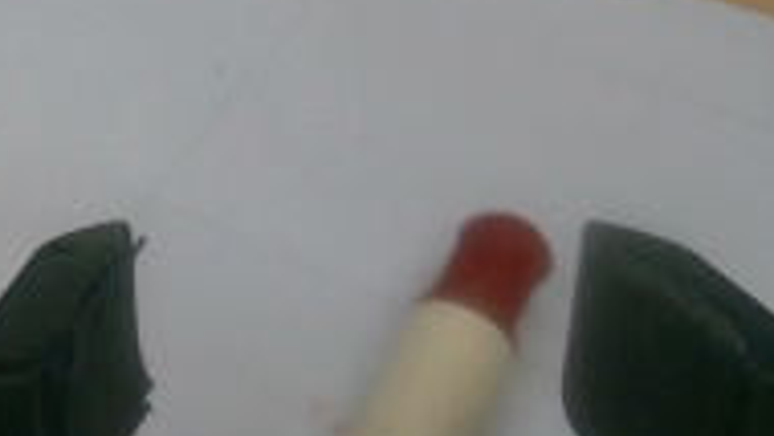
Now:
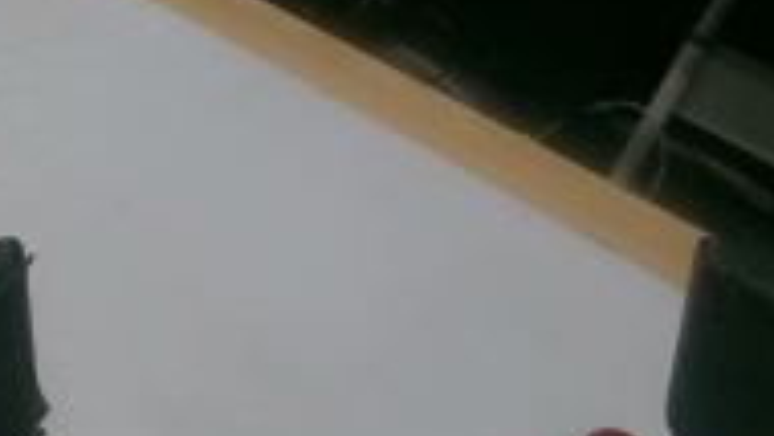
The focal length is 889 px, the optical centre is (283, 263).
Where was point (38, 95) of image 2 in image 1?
out of view
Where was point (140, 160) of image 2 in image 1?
out of view
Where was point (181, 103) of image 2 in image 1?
out of view
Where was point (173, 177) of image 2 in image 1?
out of view
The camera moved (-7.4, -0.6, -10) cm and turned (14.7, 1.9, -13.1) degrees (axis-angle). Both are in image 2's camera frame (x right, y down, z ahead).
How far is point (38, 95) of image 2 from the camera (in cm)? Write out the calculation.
Match in image 1: out of view, so can't triangulate
Estimated depth ≈ 40.4 cm
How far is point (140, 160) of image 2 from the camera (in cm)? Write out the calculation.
Match in image 1: out of view, so can't triangulate
Estimated depth ≈ 38.3 cm
